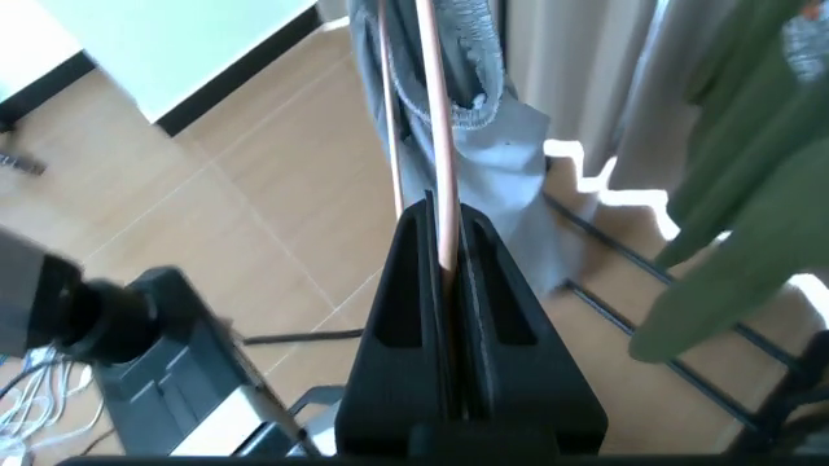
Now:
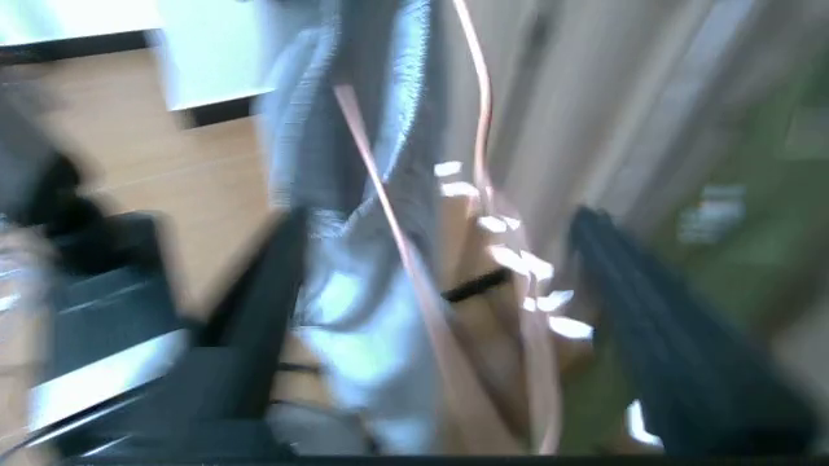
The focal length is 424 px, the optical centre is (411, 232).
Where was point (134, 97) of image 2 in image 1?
[105, 127]
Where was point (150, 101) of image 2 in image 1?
[127, 121]
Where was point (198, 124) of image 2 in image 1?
[181, 127]
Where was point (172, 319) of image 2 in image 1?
[236, 367]
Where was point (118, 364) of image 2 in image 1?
[208, 431]
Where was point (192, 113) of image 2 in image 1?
[166, 120]
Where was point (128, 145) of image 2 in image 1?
[125, 178]
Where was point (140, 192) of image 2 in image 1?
[158, 219]
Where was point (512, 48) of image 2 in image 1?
out of view
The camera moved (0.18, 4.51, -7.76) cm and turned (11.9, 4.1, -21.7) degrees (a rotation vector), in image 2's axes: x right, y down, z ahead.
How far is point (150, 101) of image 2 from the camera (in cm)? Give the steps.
Same point in image 1: (127, 121)
Lens distortion: small
Without the rotation = (127, 121) rotated by (-11.9, -4.1, 21.7) degrees = (145, 106)
Disparity in x = 145 - 150 = -5 px, too small to triangulate
Depth by eye ≈ 187.4 cm
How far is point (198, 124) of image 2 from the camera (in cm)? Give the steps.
Same point in image 1: (181, 127)
Lens distortion: small
Without the rotation = (181, 127) rotated by (-11.9, -4.1, 21.7) degrees = (193, 132)
Disparity in y = 132 - 124 = 8 px, too small to triangulate
Depth by eye ≈ 176.6 cm
